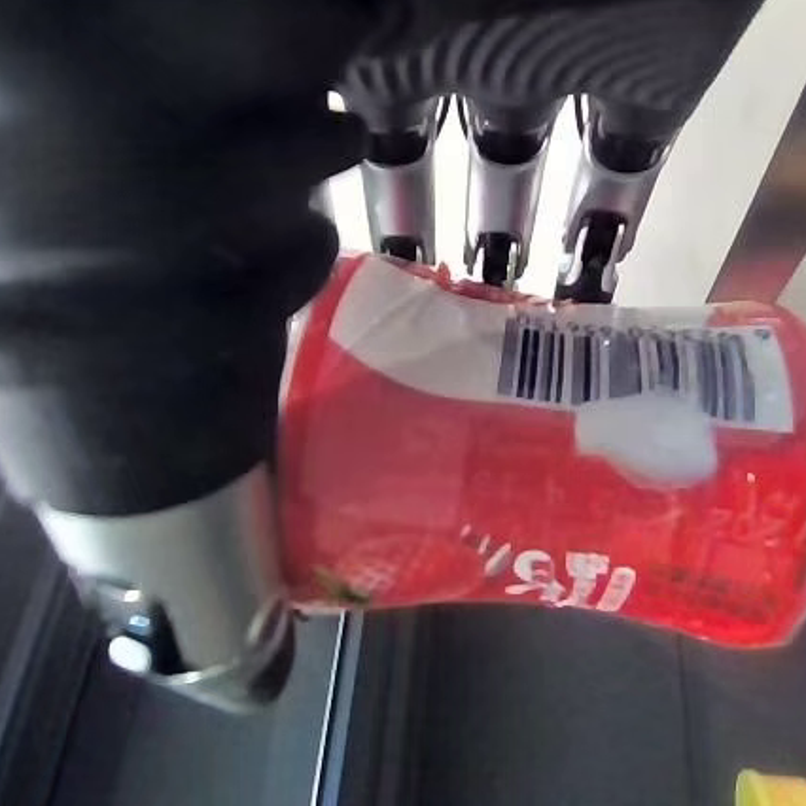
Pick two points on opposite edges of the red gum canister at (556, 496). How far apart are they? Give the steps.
True span ≈ 4.9 cm
Edges: (545, 605), (578, 306)
Span in pixels = sqrt((578 - 545)^2 + (605 - 306)^2) = 301 px
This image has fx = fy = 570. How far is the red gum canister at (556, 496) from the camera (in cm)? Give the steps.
Distance = focal length * true span / span in pixels = 570 * 4.9 / 301 = 9.3 cm
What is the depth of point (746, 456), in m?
0.085
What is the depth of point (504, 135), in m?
0.122
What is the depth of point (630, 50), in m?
0.071
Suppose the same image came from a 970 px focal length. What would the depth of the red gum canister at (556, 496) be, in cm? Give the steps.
Distance = focal length * true span / span in pixels = 970 * 4.9 / 301 = 15.8 cm
